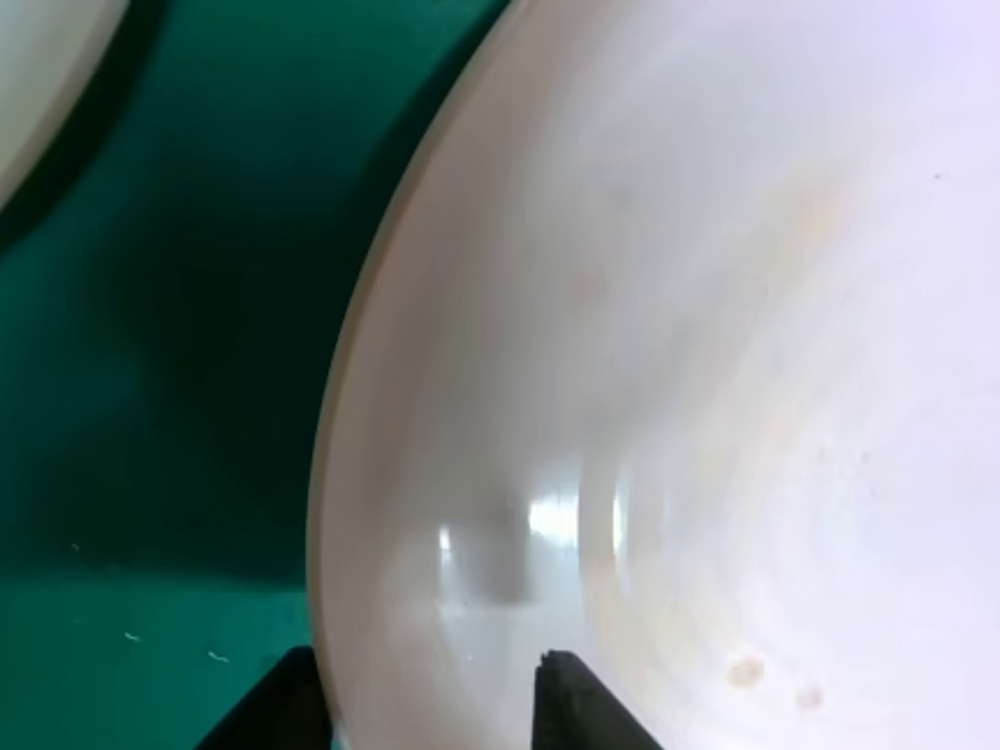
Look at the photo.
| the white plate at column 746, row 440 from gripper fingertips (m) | 0.054 |
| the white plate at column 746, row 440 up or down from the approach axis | up |
